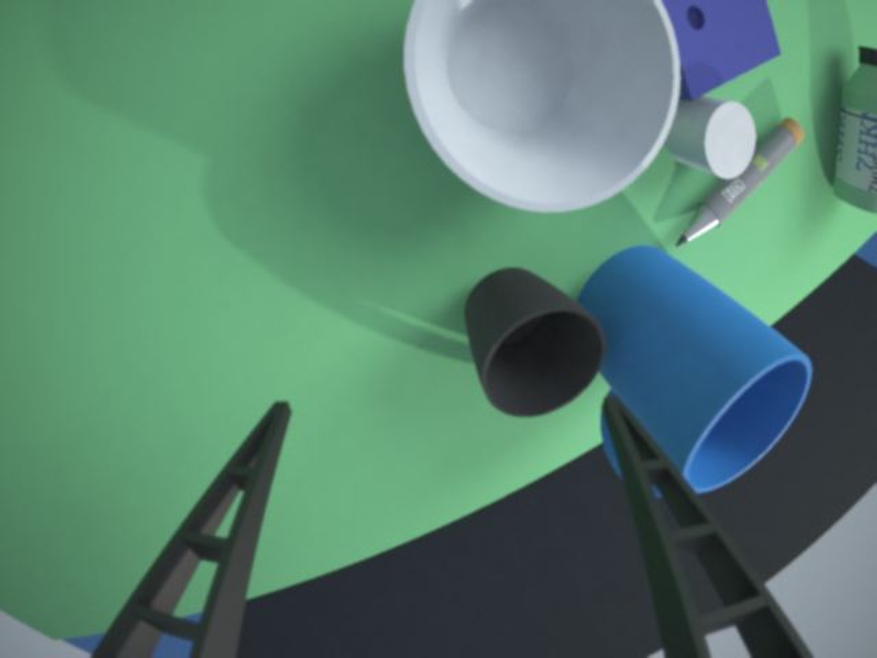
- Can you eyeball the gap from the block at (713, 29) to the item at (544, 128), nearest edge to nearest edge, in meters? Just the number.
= 0.028
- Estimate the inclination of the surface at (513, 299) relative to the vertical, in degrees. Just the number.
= 5
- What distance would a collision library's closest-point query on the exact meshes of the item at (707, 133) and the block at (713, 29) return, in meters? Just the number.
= 0.004
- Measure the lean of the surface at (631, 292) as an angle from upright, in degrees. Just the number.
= 0
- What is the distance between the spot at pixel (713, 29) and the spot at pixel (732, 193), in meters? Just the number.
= 0.093
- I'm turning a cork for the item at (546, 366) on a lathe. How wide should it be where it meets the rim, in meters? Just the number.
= 0.054
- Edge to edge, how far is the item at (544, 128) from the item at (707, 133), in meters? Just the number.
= 0.040
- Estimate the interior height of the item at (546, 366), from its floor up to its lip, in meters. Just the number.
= 0.050
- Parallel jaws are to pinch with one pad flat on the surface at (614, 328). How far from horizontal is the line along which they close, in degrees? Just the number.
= 0
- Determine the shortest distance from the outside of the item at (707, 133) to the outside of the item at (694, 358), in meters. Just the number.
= 0.051
